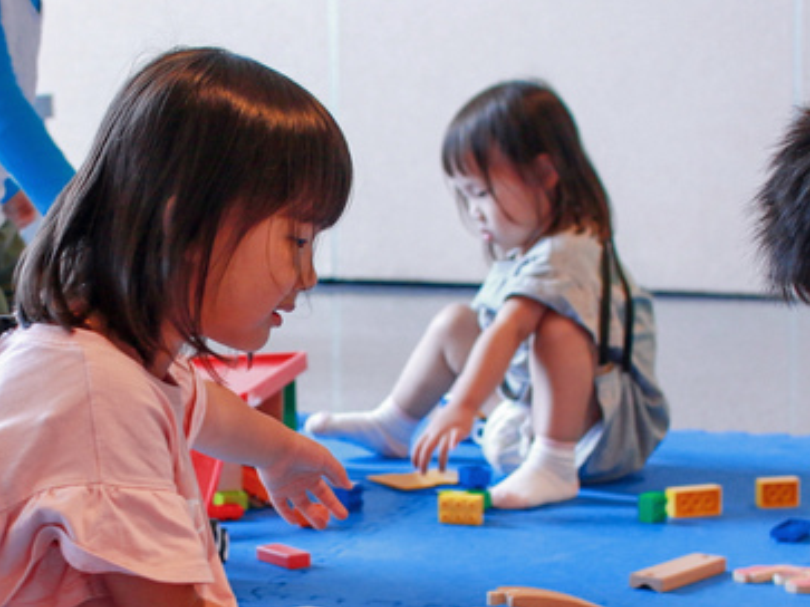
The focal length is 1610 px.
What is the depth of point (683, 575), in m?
1.643
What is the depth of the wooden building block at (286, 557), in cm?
174.6
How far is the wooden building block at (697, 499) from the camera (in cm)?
193.5
